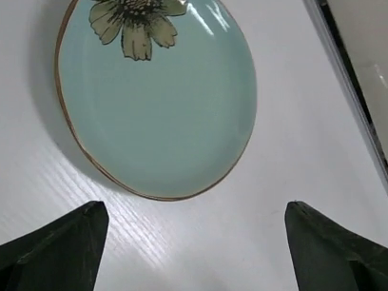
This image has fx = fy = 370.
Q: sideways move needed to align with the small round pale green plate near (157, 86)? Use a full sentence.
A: Seen from the wrist camera, the small round pale green plate near (157, 86) is offset from the fingertips by 3.7 centimeters left.
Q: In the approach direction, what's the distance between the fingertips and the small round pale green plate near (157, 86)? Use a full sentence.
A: The remaining forward travel before the fingers are even with the small round pale green plate near (157, 86) is 17.0 centimeters.
